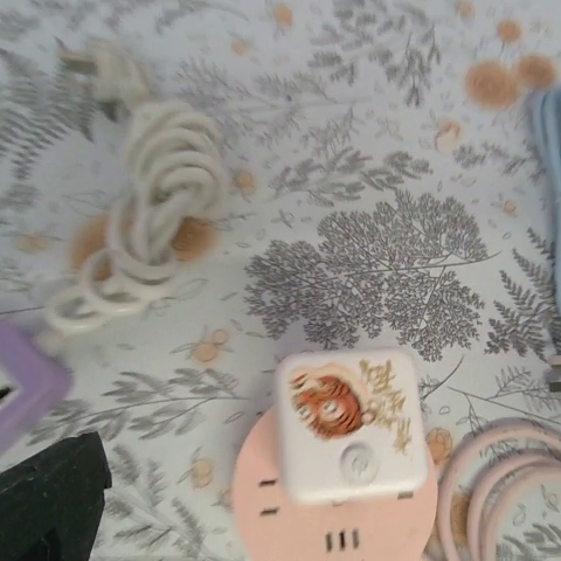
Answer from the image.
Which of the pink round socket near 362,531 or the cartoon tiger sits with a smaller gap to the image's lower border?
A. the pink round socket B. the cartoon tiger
A

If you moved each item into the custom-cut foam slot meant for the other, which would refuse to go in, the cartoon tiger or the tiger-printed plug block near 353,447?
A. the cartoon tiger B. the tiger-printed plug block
B

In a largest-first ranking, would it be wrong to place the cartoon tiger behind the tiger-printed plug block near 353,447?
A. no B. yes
A

